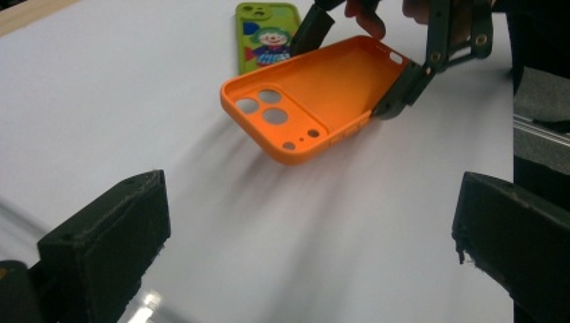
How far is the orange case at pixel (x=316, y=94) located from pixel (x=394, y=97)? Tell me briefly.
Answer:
It comes to 5.4 cm.
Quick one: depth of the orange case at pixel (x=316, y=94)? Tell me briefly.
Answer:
It's 20.6 cm away.
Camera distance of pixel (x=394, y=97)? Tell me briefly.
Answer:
I'd say 17.5 cm.
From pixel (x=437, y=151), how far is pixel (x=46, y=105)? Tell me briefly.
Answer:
33.7 cm or so.
